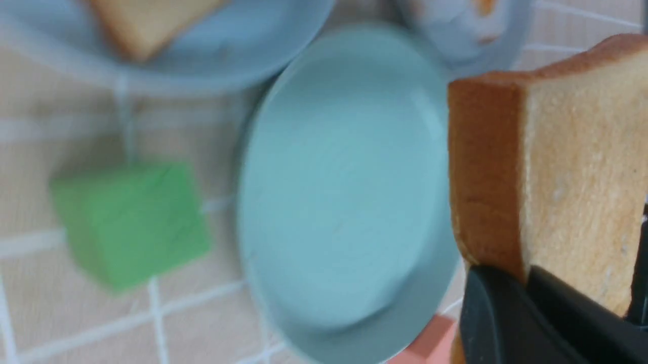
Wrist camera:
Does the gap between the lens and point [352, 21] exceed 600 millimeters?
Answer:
no
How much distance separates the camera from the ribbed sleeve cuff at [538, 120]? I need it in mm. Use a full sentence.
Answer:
I can't spot any ribbed sleeve cuff.
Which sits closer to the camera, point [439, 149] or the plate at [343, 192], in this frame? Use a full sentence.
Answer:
Of the two, point [439, 149] and the plate at [343, 192], the one nearest the camera is the plate at [343, 192].
